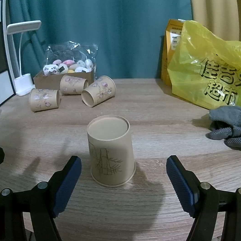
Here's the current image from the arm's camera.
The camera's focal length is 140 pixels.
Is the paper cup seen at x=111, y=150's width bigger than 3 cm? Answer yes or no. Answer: Yes
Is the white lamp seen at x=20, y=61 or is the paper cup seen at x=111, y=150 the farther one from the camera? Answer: The white lamp
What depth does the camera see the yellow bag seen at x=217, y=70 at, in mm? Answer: 326 mm
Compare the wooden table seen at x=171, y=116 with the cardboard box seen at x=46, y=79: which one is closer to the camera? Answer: The wooden table
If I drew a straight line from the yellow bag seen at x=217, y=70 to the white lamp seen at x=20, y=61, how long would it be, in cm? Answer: 77.7 cm
